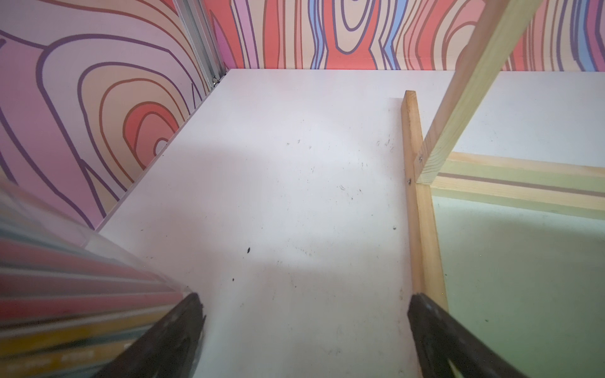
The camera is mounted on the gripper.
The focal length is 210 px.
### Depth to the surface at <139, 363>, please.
roughly 2.4 in

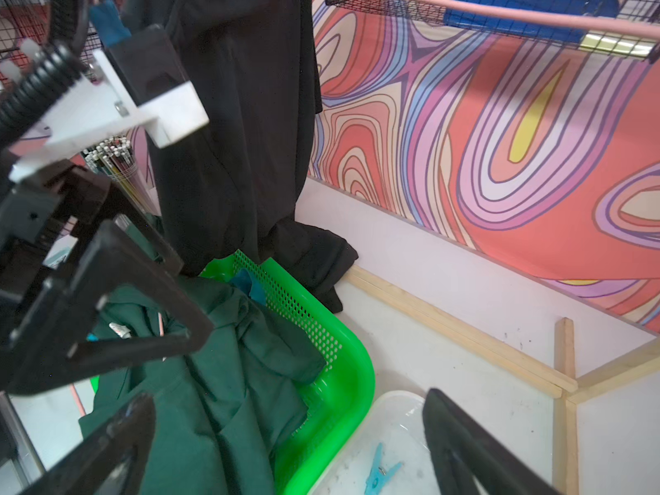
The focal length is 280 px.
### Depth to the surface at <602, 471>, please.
roughly 16.0 in

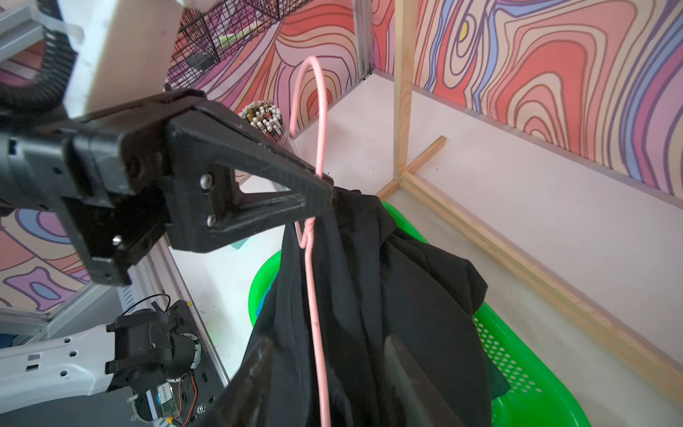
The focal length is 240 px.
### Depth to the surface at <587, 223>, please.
roughly 15.8 in

